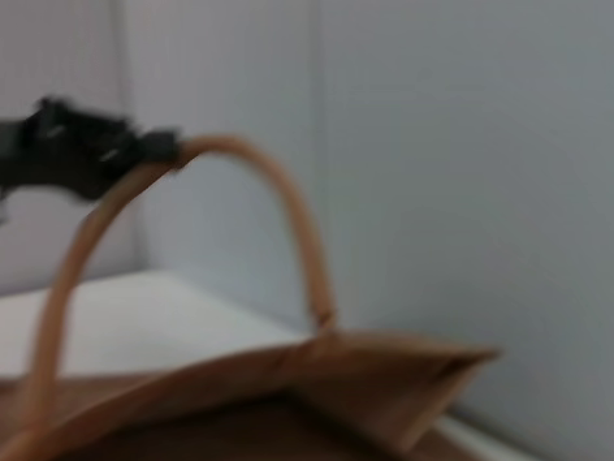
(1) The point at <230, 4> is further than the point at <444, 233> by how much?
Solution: About 7.0 inches
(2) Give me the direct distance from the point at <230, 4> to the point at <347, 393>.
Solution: About 15.2 inches
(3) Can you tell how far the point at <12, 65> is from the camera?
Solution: About 34.6 inches
